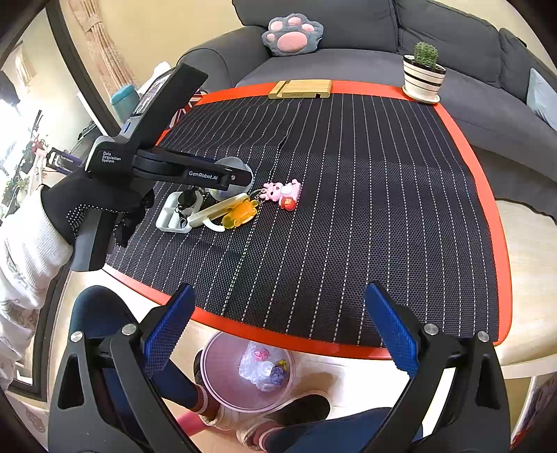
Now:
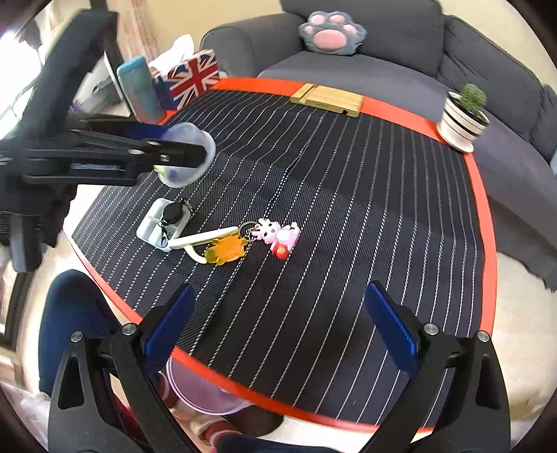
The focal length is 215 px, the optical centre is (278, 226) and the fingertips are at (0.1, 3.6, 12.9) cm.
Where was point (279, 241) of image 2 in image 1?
[285, 195]
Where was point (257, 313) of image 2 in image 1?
[279, 259]
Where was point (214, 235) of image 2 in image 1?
[227, 204]
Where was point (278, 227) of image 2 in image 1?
[281, 185]
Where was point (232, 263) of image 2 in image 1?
[247, 224]
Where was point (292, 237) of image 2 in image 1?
[296, 189]
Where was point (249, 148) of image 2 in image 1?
[242, 139]
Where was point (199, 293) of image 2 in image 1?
[222, 256]
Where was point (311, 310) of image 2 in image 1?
[326, 246]
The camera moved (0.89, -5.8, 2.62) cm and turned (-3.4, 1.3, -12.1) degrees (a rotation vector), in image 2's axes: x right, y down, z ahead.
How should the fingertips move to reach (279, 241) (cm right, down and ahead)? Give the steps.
In image 1: (285, 195)
Lens distortion: small
Without the rotation = (285, 195) rotated by (3.4, -1.3, 12.1) degrees = (288, 184)
Parallax in y = 184 − 241 = -57 px
Pixels from centre = 184 − 226 = -42 px
Depth = (focal length × move down − pixels from centre × move ahead) ÷ parallax = (215 × (-5.8) − (-42) × 2.62) ÷ (-57) = (-1247 − (-110.04)) ÷ (-57) = -1136.96 ÷ (-57) = 19.9 cm
Right of the camera = (x − centre x) × depth ÷ focal length = (279 − 278) × 19.9 ÷ 215 = 0.1 cm
Down from the camera = (y − centre y) × depth ÷ focal length = (241 − 226) × 19.9 ÷ 215 = 1.4 cm
From the fingertips = (right, down, depth) − fingertips = (0.1, 1.4, 19.9) − (0.1, 3.6, 12.9) = (0.0, -2.2, 7.0) cm
Between the fingers? no
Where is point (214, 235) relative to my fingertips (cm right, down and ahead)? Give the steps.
In image 1: (227, 204)
Lens distortion: small
Without the rotation = (227, 204) rotated by (3.4, -1.3, 12.1) degrees = (229, 180)
Parallax in y = 180 − 235 = -55 px
Pixels from centre = 180 − 226 = -46 px
Depth = (focal length × move down − pixels from centre × move ahead) ÷ parallax = (215 × (-5.8) − (-46) × 2.62) ÷ (-55) = (-1247 − (-120.52)) ÷ (-55) = -1126.48 ÷ (-55) = 20.5 cm
Right of the camera ≈ -6.3 cm
Down from the camera ≈ 0.9 cm
From the fingertips = (right, down, depth) − fingertips = (-6.3, 0.9, 20.5) − (0.1, 3.6, 12.9) = (-6.4, -2.7, 7.6) cm
Between the fingers? no
